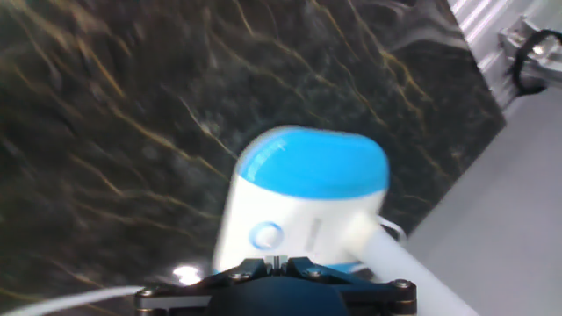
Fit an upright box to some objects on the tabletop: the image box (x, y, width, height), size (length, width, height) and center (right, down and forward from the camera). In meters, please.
blue and white device: [214, 126, 175, 146]; [0.145, 0.135, 0.035]; [0.023, 0.040, 0.353] m

